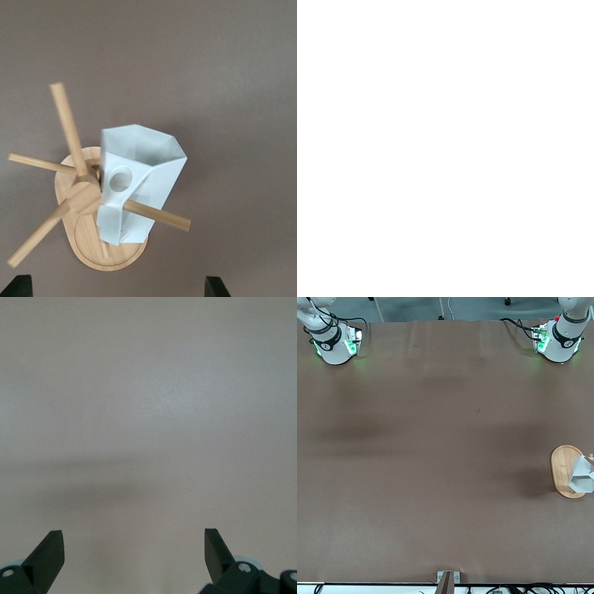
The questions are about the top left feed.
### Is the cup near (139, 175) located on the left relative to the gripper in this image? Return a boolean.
False

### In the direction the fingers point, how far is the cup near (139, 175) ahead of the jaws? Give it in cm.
Approximately 8.6 cm

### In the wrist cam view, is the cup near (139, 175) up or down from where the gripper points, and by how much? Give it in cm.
Up by 6.1 cm

